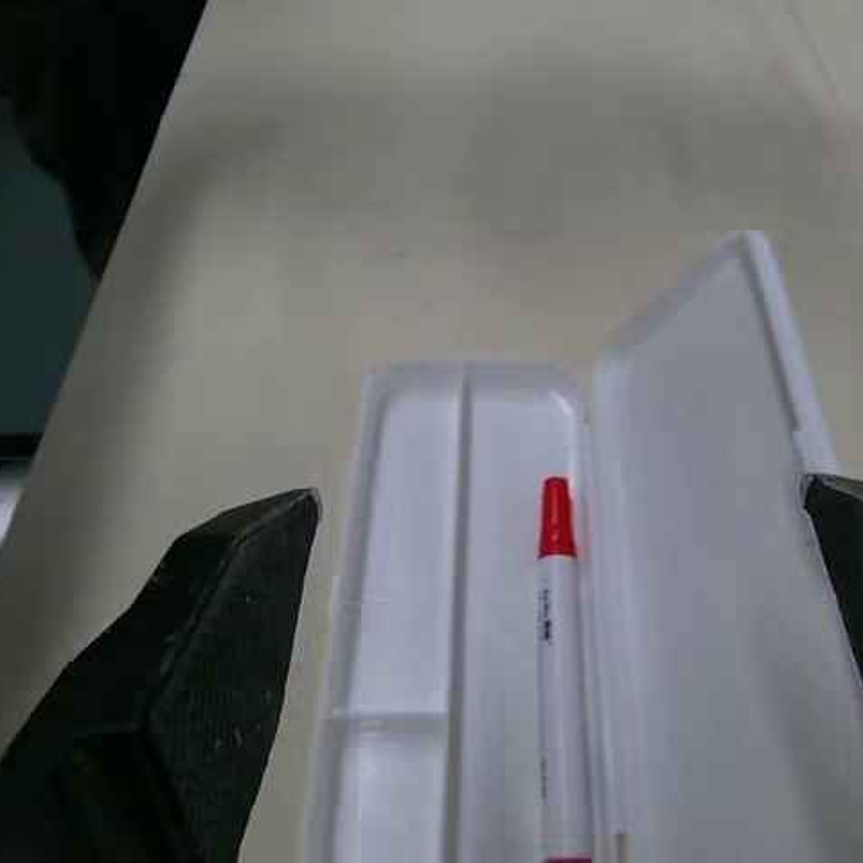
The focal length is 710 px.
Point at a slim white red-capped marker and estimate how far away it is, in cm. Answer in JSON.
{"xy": [567, 826], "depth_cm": 19.9}
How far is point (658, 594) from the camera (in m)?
0.218
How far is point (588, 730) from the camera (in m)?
0.213
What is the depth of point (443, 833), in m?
0.203
